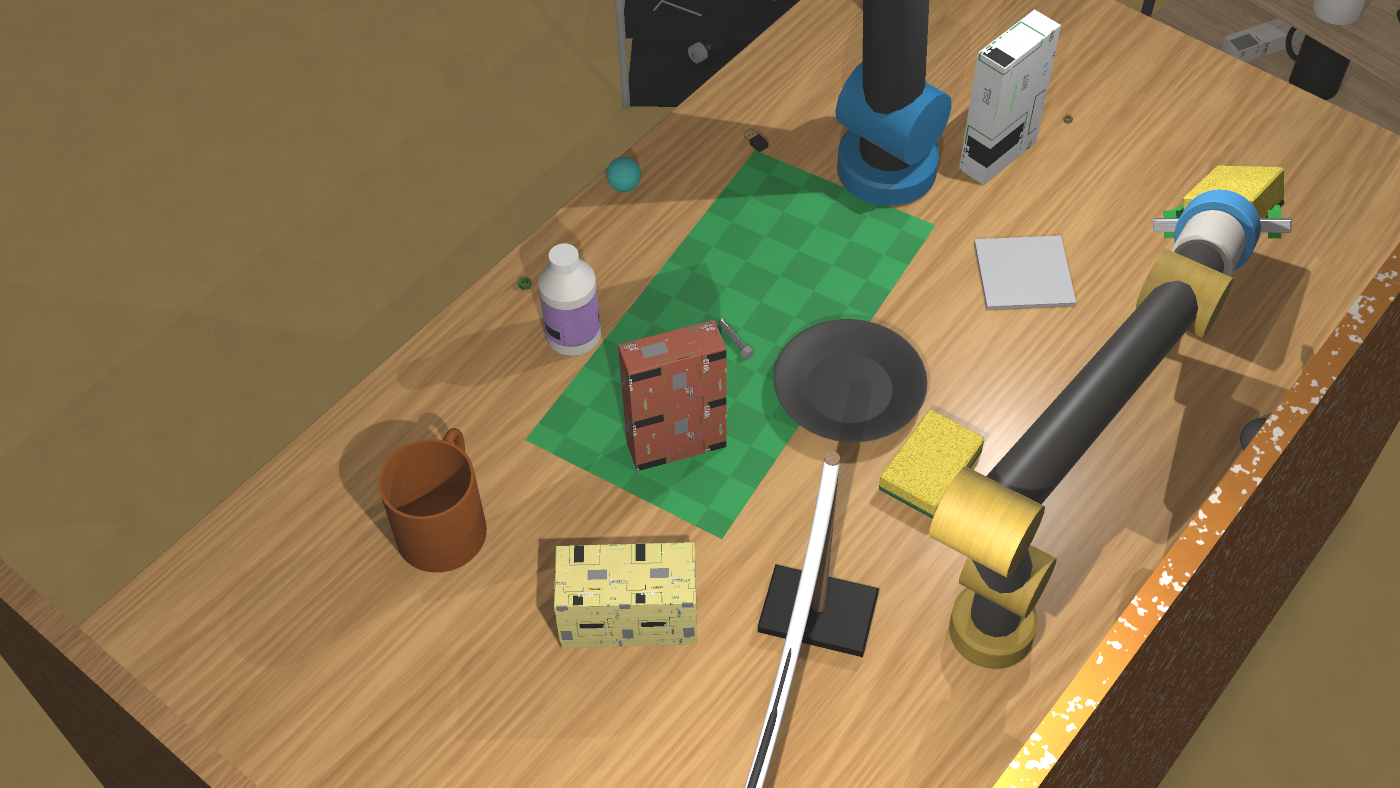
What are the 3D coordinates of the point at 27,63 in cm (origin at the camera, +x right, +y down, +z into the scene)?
(-123.3, -60.6, 300.6)

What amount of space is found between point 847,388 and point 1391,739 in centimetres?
102.4

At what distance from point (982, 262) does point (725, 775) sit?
65.9 centimetres

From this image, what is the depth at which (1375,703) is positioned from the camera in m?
2.222

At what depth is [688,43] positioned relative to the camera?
300.5cm

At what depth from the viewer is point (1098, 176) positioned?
6.182ft

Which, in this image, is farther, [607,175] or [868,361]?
[607,175]

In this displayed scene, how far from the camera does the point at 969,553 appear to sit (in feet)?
3.973

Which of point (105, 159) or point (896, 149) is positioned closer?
point (896, 149)

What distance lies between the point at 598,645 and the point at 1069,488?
495mm

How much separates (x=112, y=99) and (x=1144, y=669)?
2.405 metres

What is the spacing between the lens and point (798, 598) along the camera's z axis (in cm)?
135.5

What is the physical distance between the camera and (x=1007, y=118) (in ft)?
5.954

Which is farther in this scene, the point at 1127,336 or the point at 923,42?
the point at 923,42

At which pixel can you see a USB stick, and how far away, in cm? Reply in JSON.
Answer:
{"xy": [756, 141], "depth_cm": 191.2}

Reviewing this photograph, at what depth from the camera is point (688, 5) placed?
2.830 metres

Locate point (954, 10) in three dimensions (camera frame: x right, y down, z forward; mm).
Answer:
(319, -481, 2054)

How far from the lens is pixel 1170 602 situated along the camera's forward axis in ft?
3.297
